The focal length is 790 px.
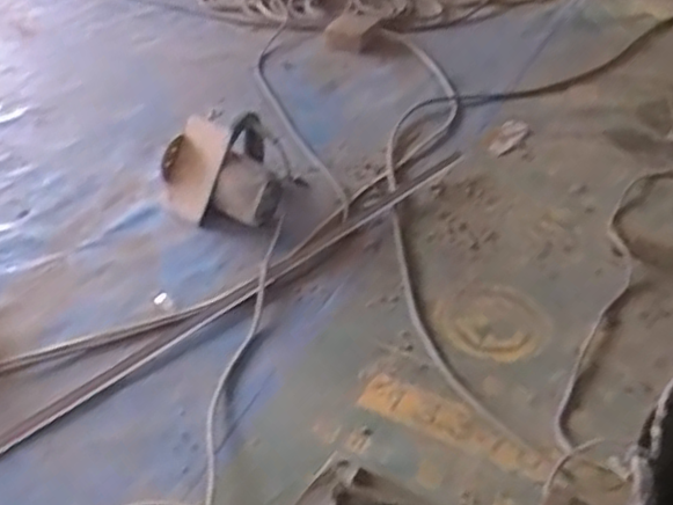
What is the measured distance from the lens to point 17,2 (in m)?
1.991

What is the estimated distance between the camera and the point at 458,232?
1.258 metres

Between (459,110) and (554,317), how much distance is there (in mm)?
511

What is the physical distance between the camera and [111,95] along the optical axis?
1657 mm

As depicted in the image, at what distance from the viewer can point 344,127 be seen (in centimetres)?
147.5

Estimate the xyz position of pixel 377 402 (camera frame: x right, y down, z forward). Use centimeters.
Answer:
(5.3, 19.7, 103.9)

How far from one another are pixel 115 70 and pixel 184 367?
0.919 metres

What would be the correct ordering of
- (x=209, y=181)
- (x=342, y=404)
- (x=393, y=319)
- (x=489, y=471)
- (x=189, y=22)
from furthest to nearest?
(x=189, y=22)
(x=209, y=181)
(x=393, y=319)
(x=342, y=404)
(x=489, y=471)

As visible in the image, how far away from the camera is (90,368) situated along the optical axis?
3.489ft

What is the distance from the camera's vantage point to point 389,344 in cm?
111.2

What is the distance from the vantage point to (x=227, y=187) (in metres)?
1.277

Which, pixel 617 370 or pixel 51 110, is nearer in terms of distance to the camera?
pixel 617 370

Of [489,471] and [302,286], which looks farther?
[302,286]

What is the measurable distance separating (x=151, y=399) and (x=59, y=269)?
30.1cm

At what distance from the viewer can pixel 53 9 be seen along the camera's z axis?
6.382 ft

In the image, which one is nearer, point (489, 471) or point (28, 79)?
point (489, 471)

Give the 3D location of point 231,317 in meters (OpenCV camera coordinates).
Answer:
(-0.150, 0.093, 1.121)

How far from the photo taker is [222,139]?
1273 millimetres

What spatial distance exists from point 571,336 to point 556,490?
9.77 inches

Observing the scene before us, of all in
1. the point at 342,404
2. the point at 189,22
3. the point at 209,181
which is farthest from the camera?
the point at 189,22

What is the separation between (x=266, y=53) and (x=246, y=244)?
0.624 metres

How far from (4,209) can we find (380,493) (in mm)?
1034

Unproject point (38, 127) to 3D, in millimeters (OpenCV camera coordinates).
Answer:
(-600, -251, 1572)
